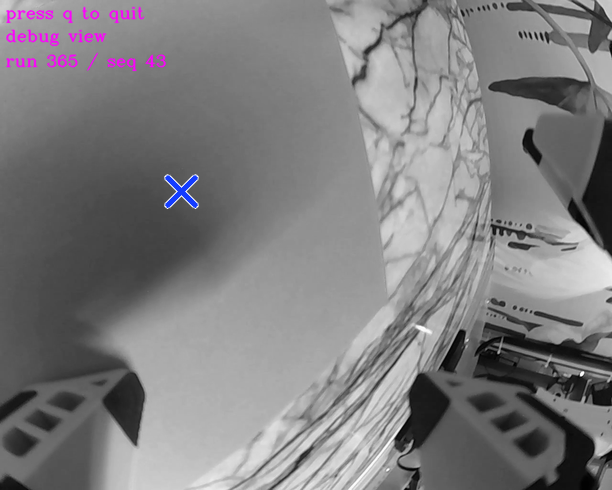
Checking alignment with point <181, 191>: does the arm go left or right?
left
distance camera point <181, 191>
9.5 cm
